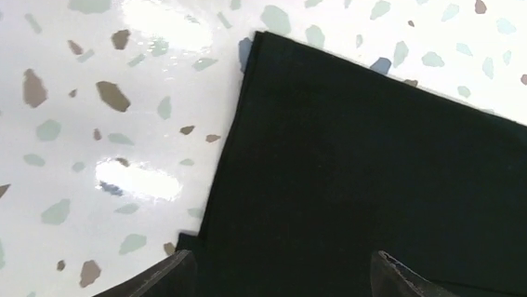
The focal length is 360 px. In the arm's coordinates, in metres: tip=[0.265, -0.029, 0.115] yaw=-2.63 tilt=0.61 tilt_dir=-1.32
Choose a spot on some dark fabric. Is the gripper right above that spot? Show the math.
Dark fabric: at (348, 162)
Going straight down, the gripper lands at: (260, 195)
Gap right in the image ~ 0.061 m
Gap up in the image ~ 0.022 m
Image right, in the arm's axes = (cos(yaw), sin(yaw)) = (cos(-2.63), sin(-2.63)) = (-0.872, -0.490)
Image up, in the arm's axes = (-sin(yaw), cos(yaw)) = (0.490, -0.872)
Move = gap right * image right + gap up * image up = 0.061 * (-0.872, -0.490) + 0.022 * (0.490, -0.872) = (-0.042, -0.049) m
Target = tip + move = (0.265, -0.029) + (-0.042, -0.049) = (0.223, -0.078) m
Length of the move = sqrt((-0.042)**2 + (-0.049)**2) = 0.065 m
Lined up (within 0.02 m)? 0.065 >= 0.02, so no
